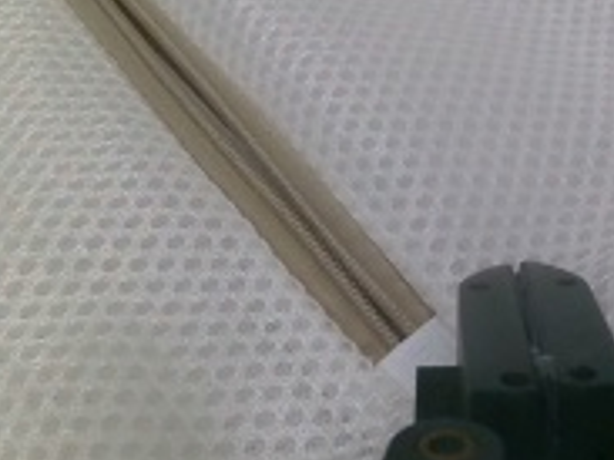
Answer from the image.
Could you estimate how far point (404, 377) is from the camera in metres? about 0.092 m
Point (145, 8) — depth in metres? about 0.171 m
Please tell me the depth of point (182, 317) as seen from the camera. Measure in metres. about 0.101 m
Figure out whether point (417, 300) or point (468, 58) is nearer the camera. point (417, 300)
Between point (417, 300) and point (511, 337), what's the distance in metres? about 0.022 m
